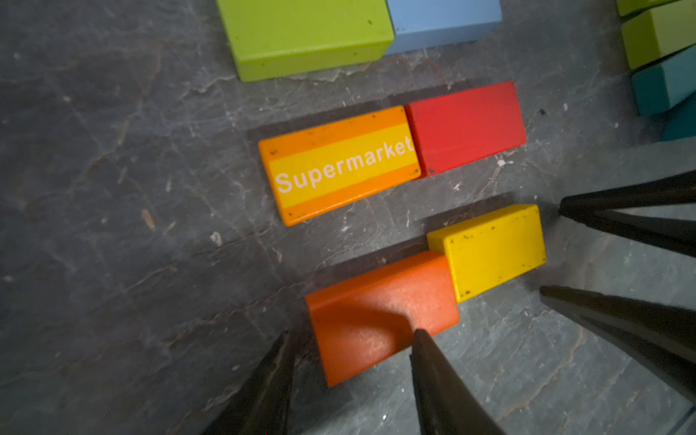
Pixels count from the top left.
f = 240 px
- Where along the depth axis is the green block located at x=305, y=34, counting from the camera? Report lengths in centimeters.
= 8.4
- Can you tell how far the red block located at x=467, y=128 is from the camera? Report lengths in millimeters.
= 107
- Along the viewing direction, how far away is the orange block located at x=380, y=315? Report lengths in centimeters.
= 9.3
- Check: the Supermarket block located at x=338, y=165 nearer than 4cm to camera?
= Nope
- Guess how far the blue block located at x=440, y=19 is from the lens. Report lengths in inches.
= 4.0
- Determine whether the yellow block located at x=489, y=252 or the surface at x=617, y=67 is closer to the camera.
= yellow block located at x=489, y=252
